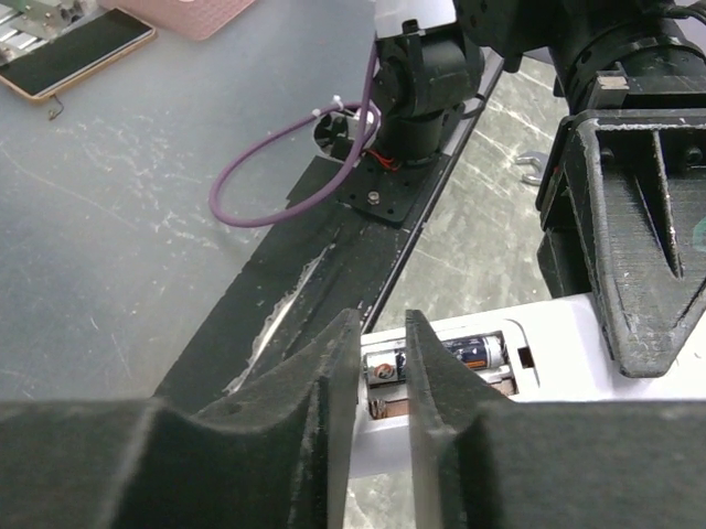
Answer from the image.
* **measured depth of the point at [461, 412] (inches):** 3
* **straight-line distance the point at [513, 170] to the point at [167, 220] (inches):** 14
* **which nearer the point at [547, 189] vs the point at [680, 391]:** point at [680, 391]
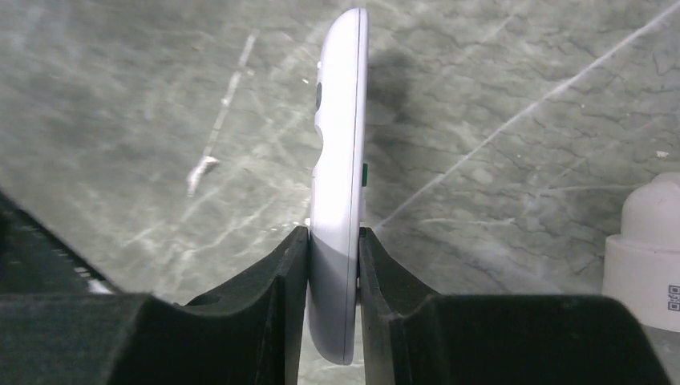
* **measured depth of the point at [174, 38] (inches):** 9
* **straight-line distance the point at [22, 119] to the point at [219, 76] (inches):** 8
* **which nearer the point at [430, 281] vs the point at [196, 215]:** point at [430, 281]
